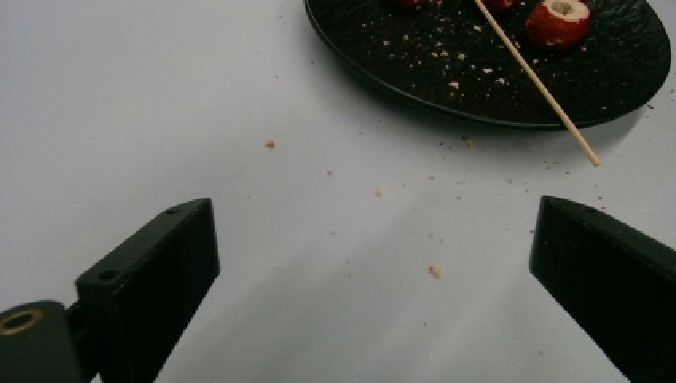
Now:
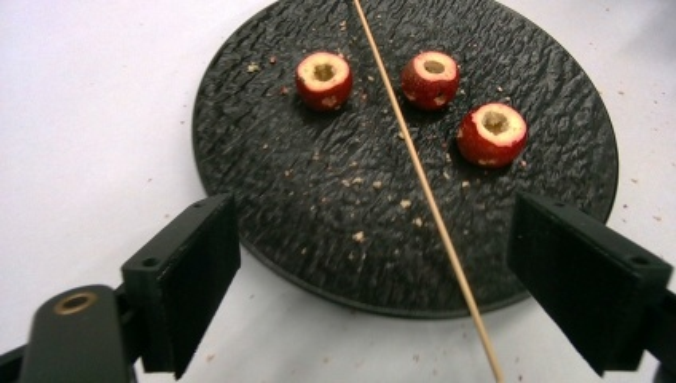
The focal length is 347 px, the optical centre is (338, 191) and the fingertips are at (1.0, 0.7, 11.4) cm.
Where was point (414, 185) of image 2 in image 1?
[492, 60]
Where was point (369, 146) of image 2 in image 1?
[449, 34]
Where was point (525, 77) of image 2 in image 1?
out of view
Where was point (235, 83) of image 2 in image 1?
out of view
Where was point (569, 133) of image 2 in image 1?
[622, 27]
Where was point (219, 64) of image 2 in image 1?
out of view
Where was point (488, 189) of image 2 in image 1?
[555, 65]
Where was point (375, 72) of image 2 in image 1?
out of view
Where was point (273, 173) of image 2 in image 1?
[374, 40]
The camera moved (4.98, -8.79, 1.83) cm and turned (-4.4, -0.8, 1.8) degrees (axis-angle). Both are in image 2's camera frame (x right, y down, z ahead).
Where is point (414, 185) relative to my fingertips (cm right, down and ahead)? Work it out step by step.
Match in image 1: (492, 60)
Lens distortion: small
Corrected for the turn = (492, 60) rotated by (4.4, 0.8, -1.8) degrees = (498, 22)
Parallax in y = 22 - 185 = -163 px
Pixels from centre = 22 - 191 = -169 px
Depth = (focal length * move down - pixels from centre * move ahead) / parallax = (347 * (-8.79) - (-169) * 1.83) / (-163) = (-3050.13 - (-309.27)) / (-163) = -2740.86 / (-163) = 16.8 cm
Right of the camera = (x - centre x) * depth / focal length = (414 - 338) * 16.8 / 347 = 3.7 cm
Down from the camera = (y - centre y) * depth / focal length = (185 - 191) * 16.8 / 347 = -0.3 cm
Offset = (right, down, depth) - fingertips = (3.7, -0.3, 16.8) - (1.0, 0.7, 11.4) = (2.7, -1.0, 5.4) cm
Between the fingers? no
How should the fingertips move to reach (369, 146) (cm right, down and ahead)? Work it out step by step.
Match in image 1: (449, 34)
Lens distortion: small
Corrected for the turn = (449, 34) rotated by (4.4, 0.8, -1.8) degrees = (453, -4)
Parallax in y = -4 - 146 = -150 px
Pixels from centre = -4 - 191 = -195 px
Depth = (focal length * move down - pixels from centre * move ahead) / parallax = (347 * (-8.79) - (-195) * 1.83) / (-150) = (-3050.13 - (-356.85)) / (-150) = -2693.28 / (-150) = 18.0 cm
Right of the camera = (x - centre x) * depth / focal length = (369 - 338) * 18.0 / 347 = 1.6 cm
Down from the camera = (y - centre y) * depth / focal length = (146 - 191) * 18.0 / 347 = -2.3 cm
Offset = (right, down, depth) - fingertips = (1.6, -2.3, 18.0) - (1.0, 0.7, 11.4) = (0.6, -3.0, 6.6) cm
Between the fingers? no
